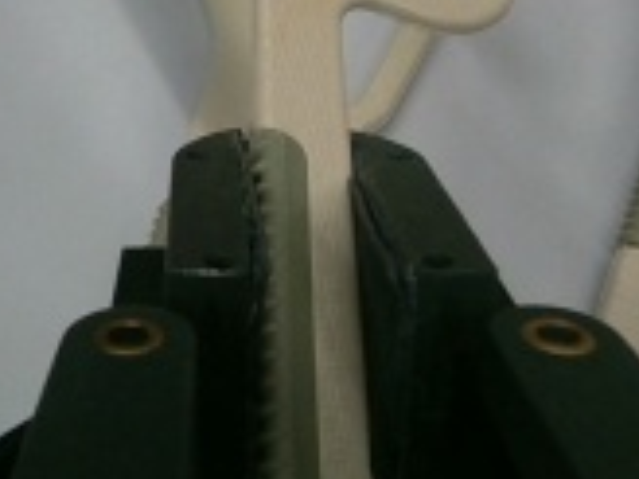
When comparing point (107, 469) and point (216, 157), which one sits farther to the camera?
point (216, 157)

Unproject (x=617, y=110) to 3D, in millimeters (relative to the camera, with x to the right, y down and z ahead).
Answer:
(54, -24, 160)

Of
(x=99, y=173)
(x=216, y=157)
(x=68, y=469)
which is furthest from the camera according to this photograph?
(x=99, y=173)

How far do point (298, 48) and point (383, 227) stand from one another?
3.2cm

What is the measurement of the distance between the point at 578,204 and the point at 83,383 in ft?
0.36

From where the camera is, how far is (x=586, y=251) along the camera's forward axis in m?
0.15

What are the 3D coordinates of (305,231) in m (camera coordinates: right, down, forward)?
(-0.002, -0.001, 0.095)

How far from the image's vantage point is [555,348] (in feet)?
0.24

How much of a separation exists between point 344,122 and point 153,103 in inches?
2.75

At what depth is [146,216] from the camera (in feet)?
0.50

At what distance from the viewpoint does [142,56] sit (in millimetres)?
166

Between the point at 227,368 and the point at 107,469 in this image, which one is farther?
the point at 227,368

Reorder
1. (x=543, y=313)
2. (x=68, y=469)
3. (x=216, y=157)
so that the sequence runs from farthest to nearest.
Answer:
(x=216, y=157) > (x=543, y=313) > (x=68, y=469)

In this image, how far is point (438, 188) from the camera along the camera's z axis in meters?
0.09

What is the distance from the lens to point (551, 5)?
169 millimetres

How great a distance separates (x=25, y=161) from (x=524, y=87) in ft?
0.32

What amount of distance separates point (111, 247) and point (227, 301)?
0.257 feet

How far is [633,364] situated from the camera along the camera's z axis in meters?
0.07

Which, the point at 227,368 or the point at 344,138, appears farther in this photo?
the point at 344,138

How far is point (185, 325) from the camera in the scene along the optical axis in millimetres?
74

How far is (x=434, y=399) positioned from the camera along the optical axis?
0.260 feet

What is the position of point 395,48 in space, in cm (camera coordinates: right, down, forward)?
(1.4, -3.7, 16.4)

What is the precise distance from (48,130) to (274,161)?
79 millimetres
